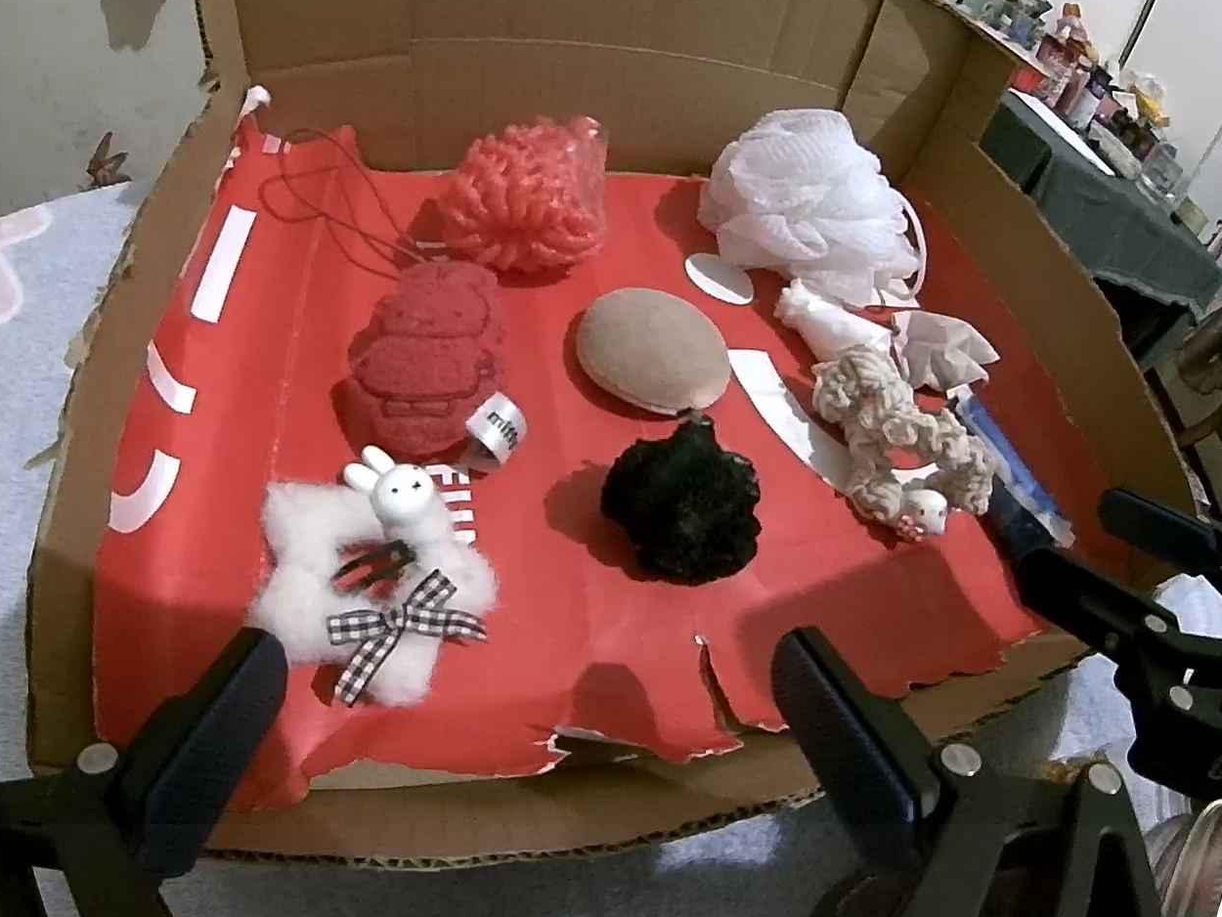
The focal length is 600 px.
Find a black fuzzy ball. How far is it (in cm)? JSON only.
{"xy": [680, 496], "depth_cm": 14.1}
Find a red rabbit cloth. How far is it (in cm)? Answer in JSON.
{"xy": [430, 346], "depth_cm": 16.0}
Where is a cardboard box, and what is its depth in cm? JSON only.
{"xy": [381, 11], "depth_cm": 18.2}
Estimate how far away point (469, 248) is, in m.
0.196
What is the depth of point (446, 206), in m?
0.189
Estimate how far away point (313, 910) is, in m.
0.110
